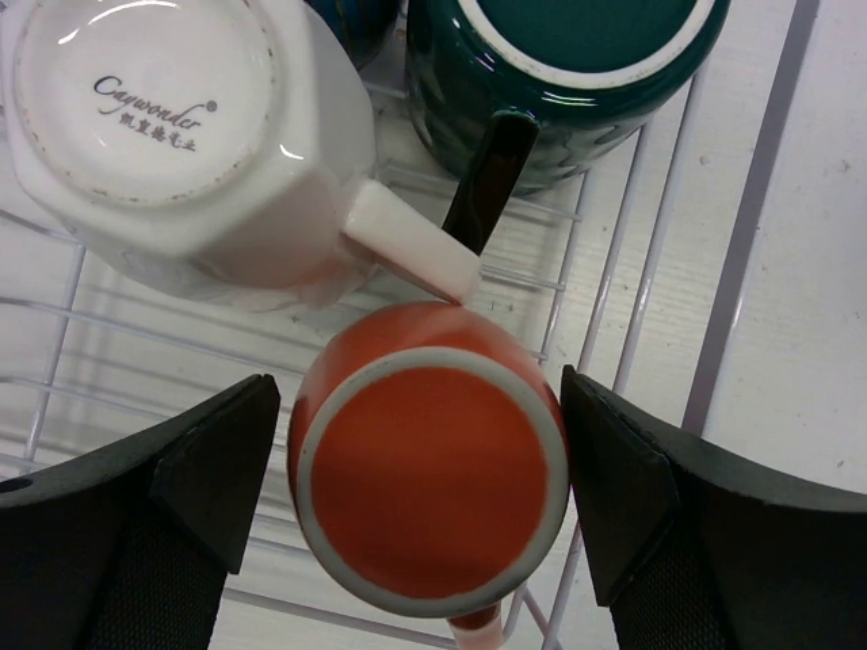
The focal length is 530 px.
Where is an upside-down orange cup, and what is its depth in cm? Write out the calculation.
Location: (430, 481)
Opposite edges: (298, 396), (560, 527)
Apparent size = √((560 − 298)² + (527 − 396)²) = 293 px
Actual size ≈ 6.4 cm
Depth = focal length × actual size ÷ apparent size = 530 × 6.4 ÷ 293 = 11.6 cm
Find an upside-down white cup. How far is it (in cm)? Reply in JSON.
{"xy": [176, 137], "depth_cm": 9.6}
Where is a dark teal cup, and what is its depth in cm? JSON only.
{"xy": [571, 68], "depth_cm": 12.7}
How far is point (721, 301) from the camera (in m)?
0.235
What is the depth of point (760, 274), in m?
0.235
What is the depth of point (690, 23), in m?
0.127
